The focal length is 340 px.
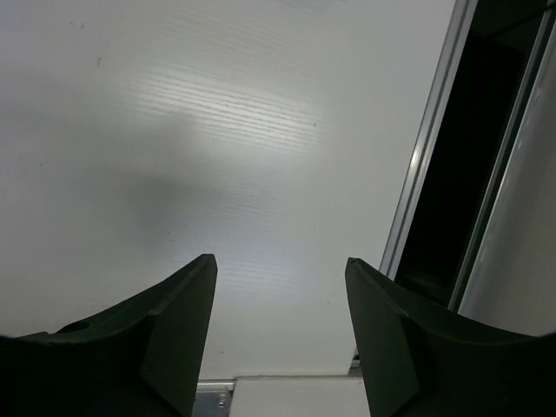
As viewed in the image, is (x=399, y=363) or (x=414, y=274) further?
(x=414, y=274)

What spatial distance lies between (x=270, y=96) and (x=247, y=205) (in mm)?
101

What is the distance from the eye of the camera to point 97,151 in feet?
0.90

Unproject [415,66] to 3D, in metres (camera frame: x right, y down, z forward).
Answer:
(0.131, -0.146, 0.338)

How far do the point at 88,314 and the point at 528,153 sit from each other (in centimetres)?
55.6

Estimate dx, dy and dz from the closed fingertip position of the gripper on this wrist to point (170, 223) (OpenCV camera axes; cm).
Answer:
(-10.0, -1.2, 15.9)

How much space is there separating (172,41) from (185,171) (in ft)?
0.34

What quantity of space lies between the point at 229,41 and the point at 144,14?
6.7cm

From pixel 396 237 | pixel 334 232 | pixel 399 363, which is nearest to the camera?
pixel 399 363

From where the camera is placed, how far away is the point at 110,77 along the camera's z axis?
0.27 meters

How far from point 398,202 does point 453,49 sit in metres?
0.17

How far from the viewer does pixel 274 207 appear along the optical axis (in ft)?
1.09

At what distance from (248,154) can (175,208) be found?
81 mm

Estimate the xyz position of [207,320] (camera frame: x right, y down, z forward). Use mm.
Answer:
(-29, 41, 130)

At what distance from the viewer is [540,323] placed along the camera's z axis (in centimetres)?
41.2

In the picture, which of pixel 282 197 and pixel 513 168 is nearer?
pixel 282 197

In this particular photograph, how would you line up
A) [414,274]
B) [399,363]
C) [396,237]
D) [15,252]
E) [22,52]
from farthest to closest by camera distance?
[414,274], [396,237], [15,252], [22,52], [399,363]

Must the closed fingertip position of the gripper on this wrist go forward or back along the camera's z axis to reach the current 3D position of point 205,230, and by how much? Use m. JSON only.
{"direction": "forward", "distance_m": 0.170}

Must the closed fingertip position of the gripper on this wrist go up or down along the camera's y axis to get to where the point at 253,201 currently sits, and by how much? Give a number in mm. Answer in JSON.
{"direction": "up", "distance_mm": 32}

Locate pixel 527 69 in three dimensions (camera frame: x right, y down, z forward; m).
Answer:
(0.319, -0.188, 0.443)

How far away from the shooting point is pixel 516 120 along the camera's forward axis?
0.46 m

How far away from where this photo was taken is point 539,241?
1.413 feet

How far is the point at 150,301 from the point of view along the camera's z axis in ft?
0.29

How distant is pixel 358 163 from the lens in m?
0.35

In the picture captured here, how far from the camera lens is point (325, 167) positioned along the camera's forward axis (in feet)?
1.11

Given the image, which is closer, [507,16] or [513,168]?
[507,16]

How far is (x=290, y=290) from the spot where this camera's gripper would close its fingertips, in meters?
0.22
